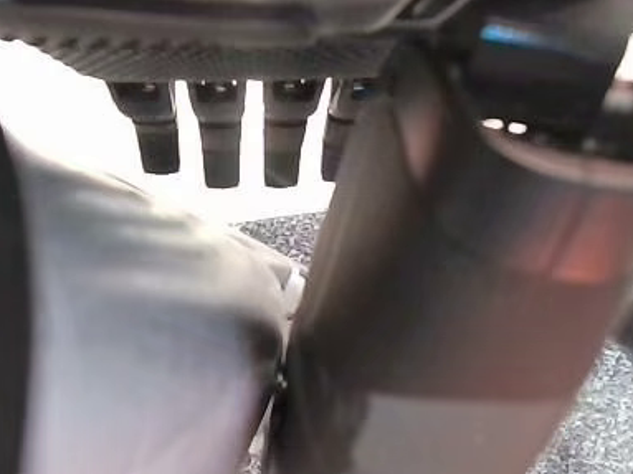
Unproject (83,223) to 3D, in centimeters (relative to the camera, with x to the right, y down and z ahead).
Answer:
(-3.3, -0.2, 6.8)

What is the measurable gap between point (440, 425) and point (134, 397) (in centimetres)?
4.4

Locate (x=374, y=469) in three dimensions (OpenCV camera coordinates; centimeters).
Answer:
(0.9, 3.7, 8.4)

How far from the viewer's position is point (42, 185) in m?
0.063

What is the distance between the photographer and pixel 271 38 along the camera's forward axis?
0.209 ft

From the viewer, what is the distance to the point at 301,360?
0.089 metres

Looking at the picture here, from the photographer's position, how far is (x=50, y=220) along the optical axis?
0.063 meters

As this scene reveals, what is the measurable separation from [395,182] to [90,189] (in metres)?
0.045

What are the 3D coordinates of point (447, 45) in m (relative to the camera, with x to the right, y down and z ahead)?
(0.016, -0.023, 0.061)

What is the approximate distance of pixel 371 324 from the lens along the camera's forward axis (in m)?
0.073

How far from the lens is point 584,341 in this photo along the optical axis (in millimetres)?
69

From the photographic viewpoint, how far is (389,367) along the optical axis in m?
0.074

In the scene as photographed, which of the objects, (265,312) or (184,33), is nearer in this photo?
(184,33)

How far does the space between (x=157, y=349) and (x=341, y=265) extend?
1.20 inches

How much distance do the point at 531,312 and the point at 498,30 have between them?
3.4cm

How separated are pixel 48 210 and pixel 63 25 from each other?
0.97 inches

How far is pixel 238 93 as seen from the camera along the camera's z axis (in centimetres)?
12.3

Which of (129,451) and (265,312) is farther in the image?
(265,312)

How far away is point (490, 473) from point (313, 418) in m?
0.028

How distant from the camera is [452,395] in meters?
0.074

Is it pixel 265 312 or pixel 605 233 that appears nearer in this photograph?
pixel 605 233
